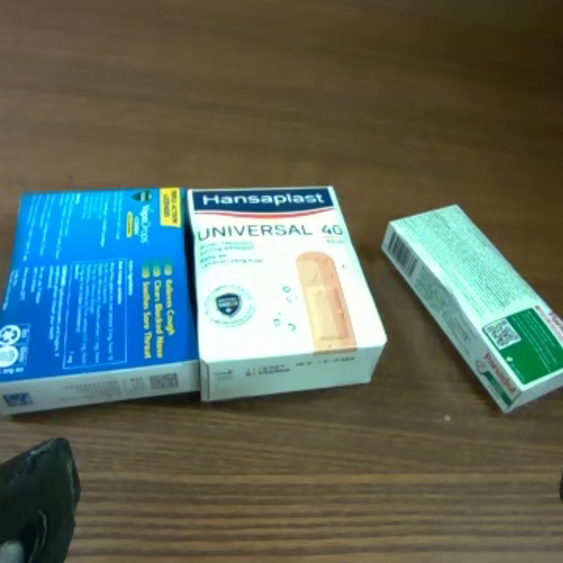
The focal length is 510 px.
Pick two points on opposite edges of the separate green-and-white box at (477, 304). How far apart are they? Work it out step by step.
Actual size ≈ 5.3 cm
Edge pixels: (444, 331), (518, 272)
Size in pixels = √((518 - 444)² + (331 - 272)²) = 95 px
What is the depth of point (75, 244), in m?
0.237
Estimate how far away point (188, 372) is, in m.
0.214
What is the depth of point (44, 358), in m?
0.199
